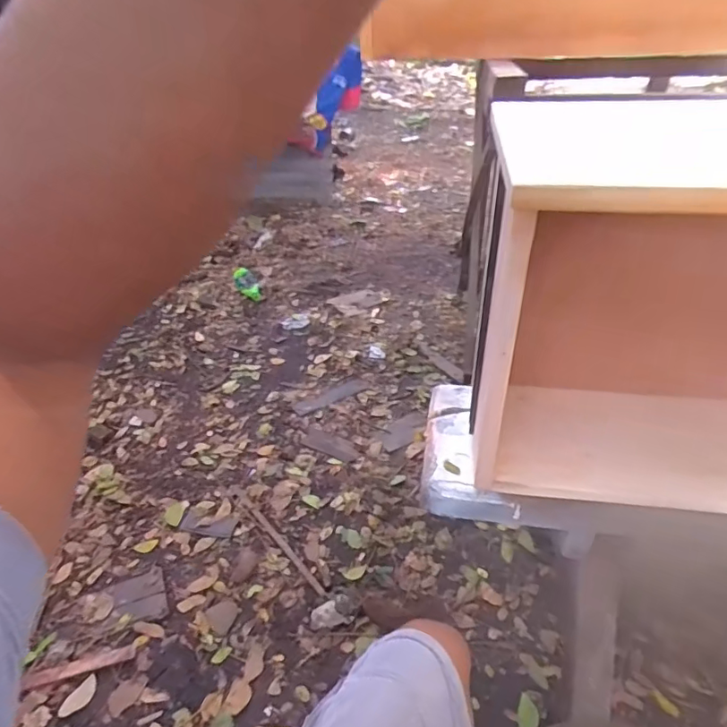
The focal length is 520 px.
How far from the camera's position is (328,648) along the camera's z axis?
0.855m

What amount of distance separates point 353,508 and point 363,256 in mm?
1235

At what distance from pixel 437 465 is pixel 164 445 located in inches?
31.24

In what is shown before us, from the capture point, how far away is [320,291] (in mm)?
1871

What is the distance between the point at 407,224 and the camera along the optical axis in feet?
7.712

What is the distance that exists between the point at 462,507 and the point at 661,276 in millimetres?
381

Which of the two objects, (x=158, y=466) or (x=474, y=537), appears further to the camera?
(x=158, y=466)

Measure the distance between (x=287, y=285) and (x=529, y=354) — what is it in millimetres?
1323

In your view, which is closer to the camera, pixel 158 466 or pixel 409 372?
pixel 158 466

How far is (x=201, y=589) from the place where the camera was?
0.933 m

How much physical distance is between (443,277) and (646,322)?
51.81 inches

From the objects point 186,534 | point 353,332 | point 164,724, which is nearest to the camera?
point 164,724

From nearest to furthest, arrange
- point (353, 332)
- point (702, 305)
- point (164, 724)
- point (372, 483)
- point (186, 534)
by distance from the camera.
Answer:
point (702, 305), point (164, 724), point (186, 534), point (372, 483), point (353, 332)

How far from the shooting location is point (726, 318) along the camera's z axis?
0.636 metres

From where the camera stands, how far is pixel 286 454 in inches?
48.02

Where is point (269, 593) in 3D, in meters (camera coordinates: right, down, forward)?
(-0.170, 0.418, 0.938)

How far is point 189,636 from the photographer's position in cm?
86.6

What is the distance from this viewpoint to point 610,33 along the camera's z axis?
102.9 centimetres

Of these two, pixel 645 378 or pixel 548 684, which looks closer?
pixel 645 378

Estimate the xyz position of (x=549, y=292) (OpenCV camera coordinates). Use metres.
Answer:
(0.240, -0.092, 0.667)

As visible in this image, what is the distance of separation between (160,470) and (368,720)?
0.788 meters

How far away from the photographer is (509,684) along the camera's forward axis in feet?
2.644

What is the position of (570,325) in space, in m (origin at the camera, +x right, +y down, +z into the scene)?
(0.273, -0.050, 0.680)
